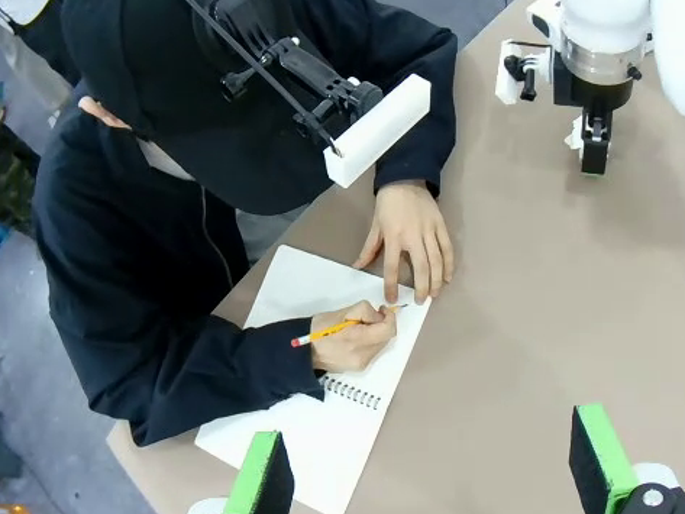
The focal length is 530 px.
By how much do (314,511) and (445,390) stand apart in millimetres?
207

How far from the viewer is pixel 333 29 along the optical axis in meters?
0.600

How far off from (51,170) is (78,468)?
1.474 meters

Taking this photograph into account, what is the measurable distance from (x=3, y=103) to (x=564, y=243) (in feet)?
10.288

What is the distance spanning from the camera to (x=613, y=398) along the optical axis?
50.5 cm

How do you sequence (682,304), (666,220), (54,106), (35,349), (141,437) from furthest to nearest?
(54,106)
(35,349)
(141,437)
(666,220)
(682,304)

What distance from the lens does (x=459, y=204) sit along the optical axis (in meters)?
0.629

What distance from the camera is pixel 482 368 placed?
0.558 metres

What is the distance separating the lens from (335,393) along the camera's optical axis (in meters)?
0.593

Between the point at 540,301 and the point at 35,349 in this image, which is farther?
the point at 35,349

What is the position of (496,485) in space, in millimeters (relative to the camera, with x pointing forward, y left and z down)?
(511, -163, 247)

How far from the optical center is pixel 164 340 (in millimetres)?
604

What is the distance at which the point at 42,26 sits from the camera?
1.369 metres

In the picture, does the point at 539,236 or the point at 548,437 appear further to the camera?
the point at 539,236

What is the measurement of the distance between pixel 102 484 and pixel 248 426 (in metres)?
1.317

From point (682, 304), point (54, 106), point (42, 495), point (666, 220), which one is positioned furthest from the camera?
point (54, 106)

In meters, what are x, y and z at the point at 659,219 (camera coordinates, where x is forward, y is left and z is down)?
(0.551, -0.381, -0.048)

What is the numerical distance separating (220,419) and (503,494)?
1.144 feet

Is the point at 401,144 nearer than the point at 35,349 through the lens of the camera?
Yes

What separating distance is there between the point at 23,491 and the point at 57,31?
5.493ft

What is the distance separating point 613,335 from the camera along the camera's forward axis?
52.6cm

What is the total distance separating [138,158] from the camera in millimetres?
592

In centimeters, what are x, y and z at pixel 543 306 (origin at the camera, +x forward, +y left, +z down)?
(56.1, -22.7, 5.5)
